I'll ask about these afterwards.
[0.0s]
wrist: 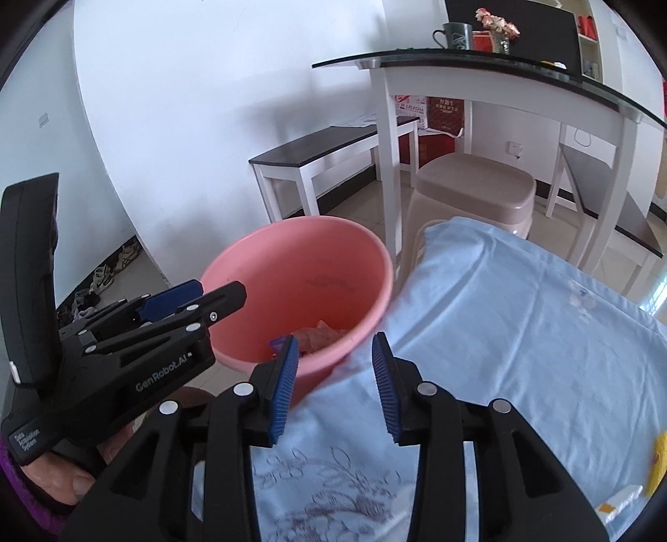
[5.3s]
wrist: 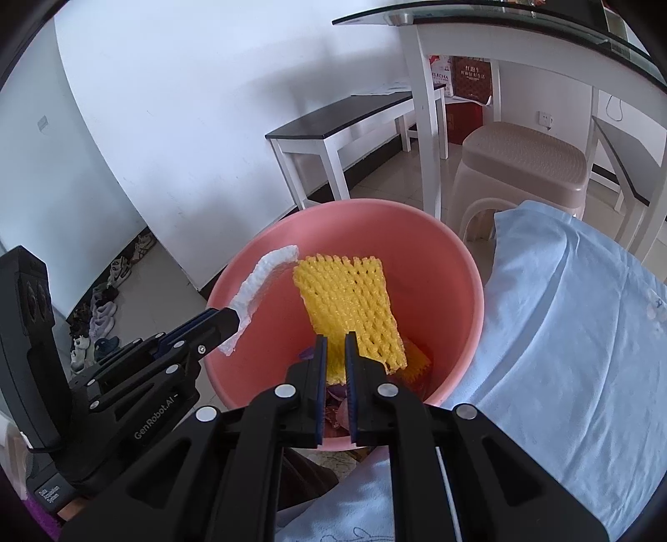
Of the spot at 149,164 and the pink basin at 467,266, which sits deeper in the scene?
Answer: the spot at 149,164
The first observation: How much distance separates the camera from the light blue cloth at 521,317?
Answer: approx. 0.216 metres
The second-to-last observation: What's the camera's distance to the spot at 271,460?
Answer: approx. 0.158 metres
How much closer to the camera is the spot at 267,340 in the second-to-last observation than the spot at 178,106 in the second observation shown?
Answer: 0.162 metres
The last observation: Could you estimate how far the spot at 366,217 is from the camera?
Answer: approx. 0.255 metres
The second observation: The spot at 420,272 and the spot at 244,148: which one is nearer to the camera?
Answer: the spot at 420,272
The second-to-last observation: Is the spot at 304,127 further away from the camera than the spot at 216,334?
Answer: yes
